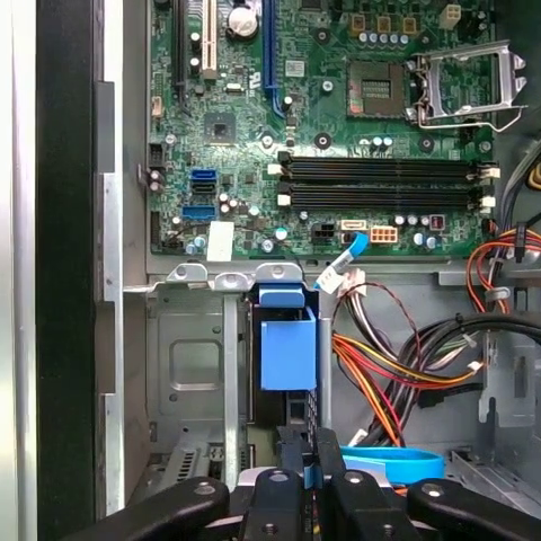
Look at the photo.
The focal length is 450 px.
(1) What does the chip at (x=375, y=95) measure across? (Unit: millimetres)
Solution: 40
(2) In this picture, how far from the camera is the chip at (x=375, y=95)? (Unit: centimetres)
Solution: 31
